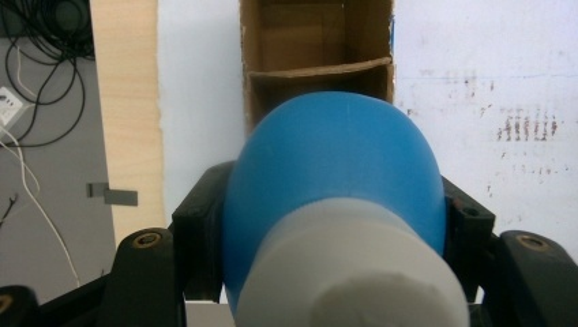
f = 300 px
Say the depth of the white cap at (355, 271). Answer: 4.9 centimetres
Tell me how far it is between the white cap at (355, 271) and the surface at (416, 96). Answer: 35.3 centimetres
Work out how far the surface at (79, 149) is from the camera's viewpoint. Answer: 105.8 centimetres
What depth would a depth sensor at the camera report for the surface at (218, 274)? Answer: 8.1 centimetres
